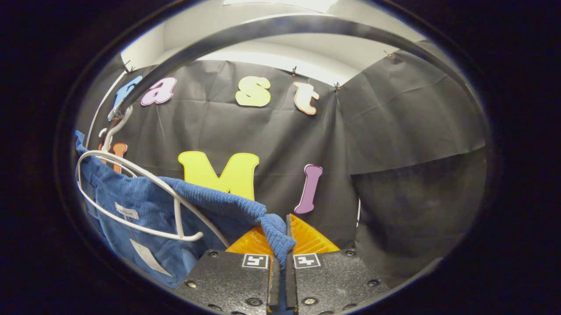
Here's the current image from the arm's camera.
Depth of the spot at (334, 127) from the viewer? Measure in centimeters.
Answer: Roughly 83.4 centimeters.
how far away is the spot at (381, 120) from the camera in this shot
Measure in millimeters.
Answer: Approximately 582 millimeters.
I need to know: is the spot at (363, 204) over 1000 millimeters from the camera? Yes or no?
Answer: No.
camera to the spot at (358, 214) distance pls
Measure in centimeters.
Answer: 72.5 centimeters from the camera.
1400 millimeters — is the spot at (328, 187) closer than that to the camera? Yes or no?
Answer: Yes.
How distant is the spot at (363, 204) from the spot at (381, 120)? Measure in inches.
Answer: It's about 21.5 inches.
